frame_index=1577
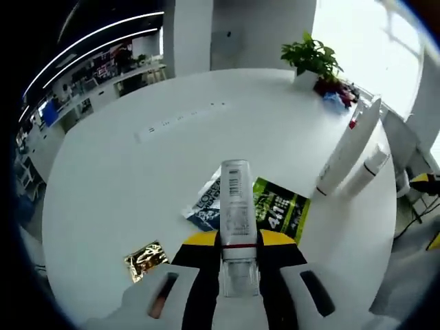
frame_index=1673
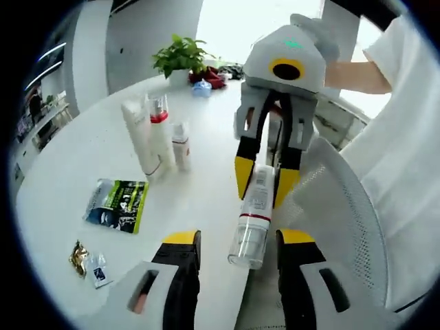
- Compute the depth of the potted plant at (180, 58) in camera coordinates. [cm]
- Approx. 58.9 cm
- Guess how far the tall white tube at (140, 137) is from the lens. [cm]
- Approx. 19.4 cm
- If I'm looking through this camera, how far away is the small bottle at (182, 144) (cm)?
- Approx. 25.6 cm
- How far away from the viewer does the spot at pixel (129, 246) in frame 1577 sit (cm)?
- Approx. 13.9 cm
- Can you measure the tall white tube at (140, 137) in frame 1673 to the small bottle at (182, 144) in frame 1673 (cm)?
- Approx. 8.2 cm
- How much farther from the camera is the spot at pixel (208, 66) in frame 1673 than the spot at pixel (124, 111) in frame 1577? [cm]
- 36.5 cm
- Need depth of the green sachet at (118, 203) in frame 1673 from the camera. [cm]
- Approx. 21.8 cm
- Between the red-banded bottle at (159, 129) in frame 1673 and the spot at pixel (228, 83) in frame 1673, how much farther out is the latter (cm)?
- Approx. 75.5 cm
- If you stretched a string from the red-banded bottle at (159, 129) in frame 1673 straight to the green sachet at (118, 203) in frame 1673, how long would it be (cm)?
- Approx. 17.3 cm
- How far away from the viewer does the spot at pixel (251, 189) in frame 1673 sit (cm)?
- Approx. 14.8 cm
